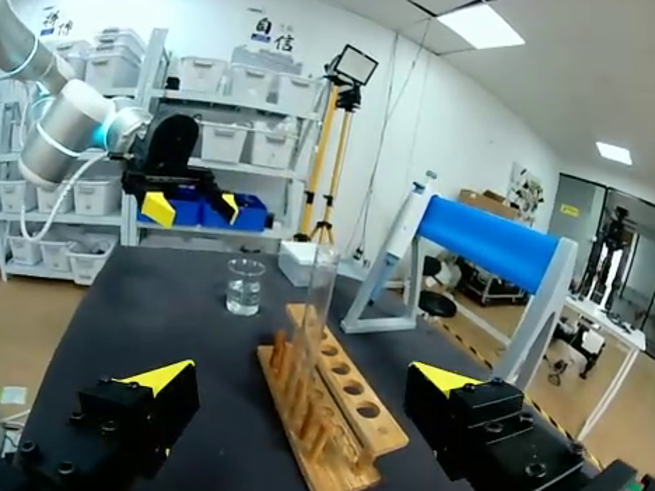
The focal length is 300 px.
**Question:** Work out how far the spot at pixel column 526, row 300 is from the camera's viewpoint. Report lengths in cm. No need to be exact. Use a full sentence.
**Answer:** The spot at pixel column 526, row 300 is at a depth of 338 cm.

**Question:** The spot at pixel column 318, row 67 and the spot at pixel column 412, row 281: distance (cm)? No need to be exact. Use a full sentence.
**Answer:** The spot at pixel column 318, row 67 and the spot at pixel column 412, row 281 are 235 cm apart.

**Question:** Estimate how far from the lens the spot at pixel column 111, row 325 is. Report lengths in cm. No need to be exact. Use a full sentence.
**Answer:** The estimated depth of the spot at pixel column 111, row 325 from the camera is 35 cm.

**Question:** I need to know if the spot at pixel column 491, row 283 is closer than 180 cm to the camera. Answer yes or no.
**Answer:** no

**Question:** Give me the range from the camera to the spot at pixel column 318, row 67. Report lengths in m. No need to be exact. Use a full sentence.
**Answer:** The z-distance from the camera to the spot at pixel column 318, row 67 is 2.24 m.

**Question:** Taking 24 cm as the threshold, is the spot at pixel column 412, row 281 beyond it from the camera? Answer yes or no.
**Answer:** yes

